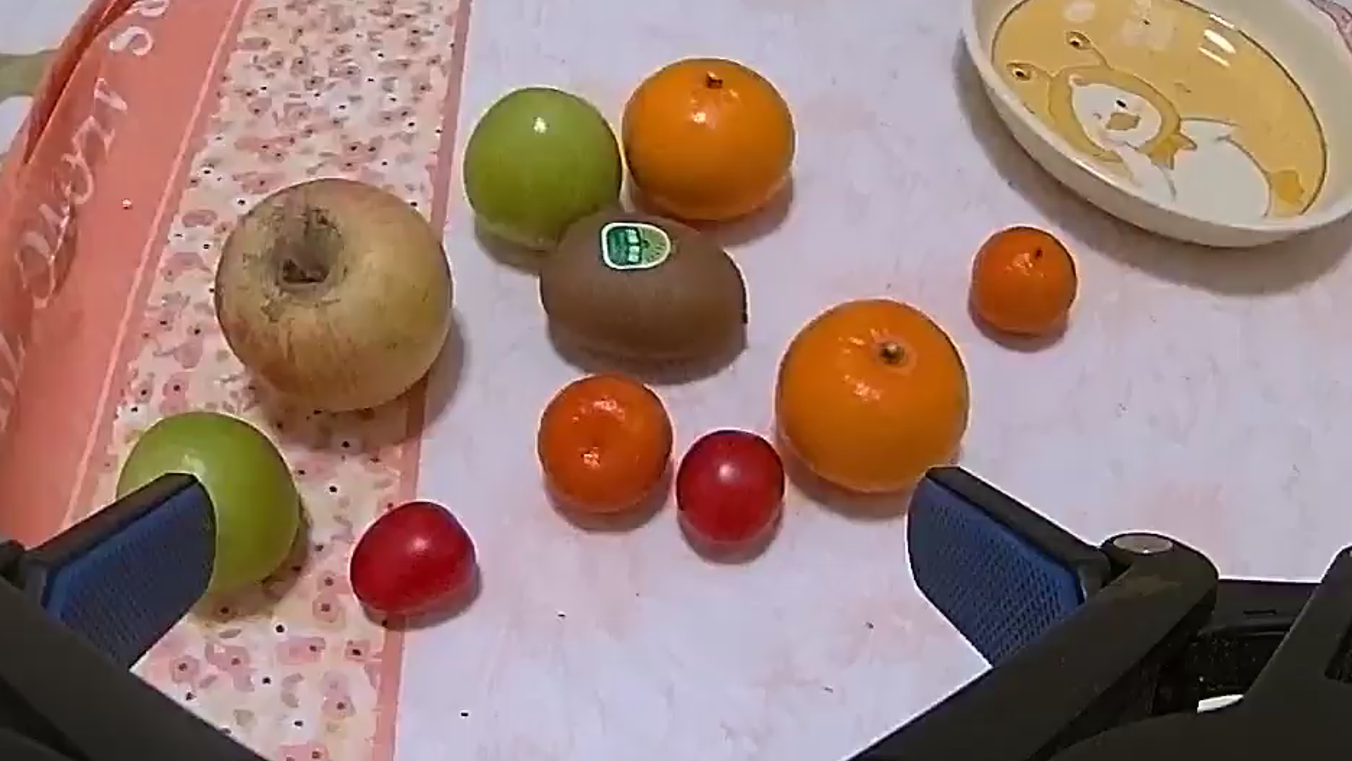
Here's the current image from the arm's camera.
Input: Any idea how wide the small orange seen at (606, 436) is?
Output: 38 mm
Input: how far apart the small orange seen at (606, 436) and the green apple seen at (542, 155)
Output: 102 mm
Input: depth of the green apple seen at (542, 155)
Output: 356 mm
